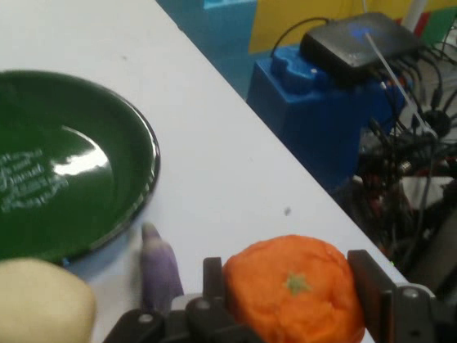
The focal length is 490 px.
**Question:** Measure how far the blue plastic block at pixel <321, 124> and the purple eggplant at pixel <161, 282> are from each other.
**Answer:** 0.793 m.

